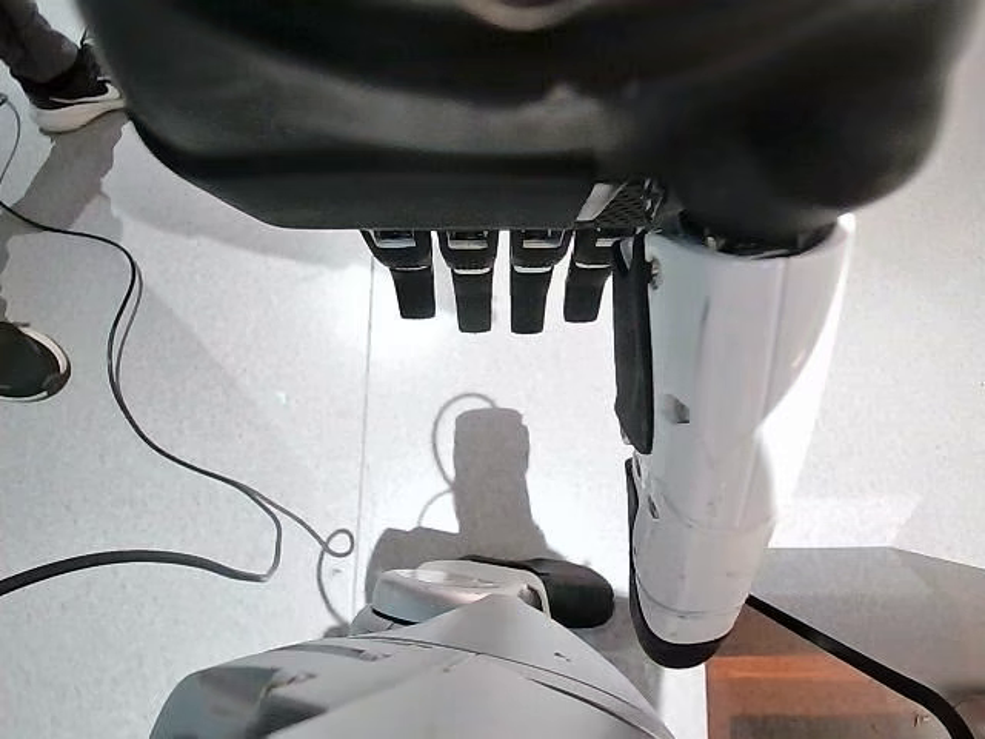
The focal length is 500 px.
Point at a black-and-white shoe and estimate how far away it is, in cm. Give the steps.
Position in the image: (36, 368)
Opposite edges: (35, 331), (35, 401)
Apparent span = 401 − 331 = 70 px
Real span ≈ 8.6 cm
Depth = focal length × real span ÷ apparent span = 500 × 8.6 ÷ 70 = 61.4 cm
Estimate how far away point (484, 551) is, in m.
0.567
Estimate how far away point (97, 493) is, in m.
0.581
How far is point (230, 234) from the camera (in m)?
0.705
